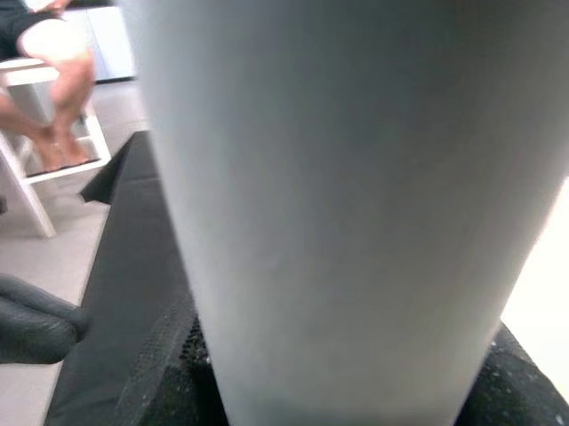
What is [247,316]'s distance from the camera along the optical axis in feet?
0.183

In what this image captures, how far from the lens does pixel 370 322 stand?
5.2cm

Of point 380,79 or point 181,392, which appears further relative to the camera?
point 181,392

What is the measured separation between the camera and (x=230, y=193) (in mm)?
47

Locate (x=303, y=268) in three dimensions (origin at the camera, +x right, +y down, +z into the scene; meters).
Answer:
(0.003, 0.008, 0.048)

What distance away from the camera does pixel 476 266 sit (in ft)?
0.159

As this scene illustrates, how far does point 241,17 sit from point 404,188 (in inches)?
1.02

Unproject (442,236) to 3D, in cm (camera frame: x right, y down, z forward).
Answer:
(2.0, 0.3, 4.5)

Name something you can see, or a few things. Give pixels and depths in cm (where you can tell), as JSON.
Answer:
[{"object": "leg", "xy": [338, 196], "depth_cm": 4.3}, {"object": "white stool", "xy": [32, 77]}]

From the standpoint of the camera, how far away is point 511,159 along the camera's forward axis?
4.1cm

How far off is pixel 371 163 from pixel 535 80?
0.019 metres

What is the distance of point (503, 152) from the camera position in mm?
41

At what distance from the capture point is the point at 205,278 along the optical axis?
57 mm

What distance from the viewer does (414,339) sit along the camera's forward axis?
0.176 ft

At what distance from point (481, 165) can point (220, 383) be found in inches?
2.07
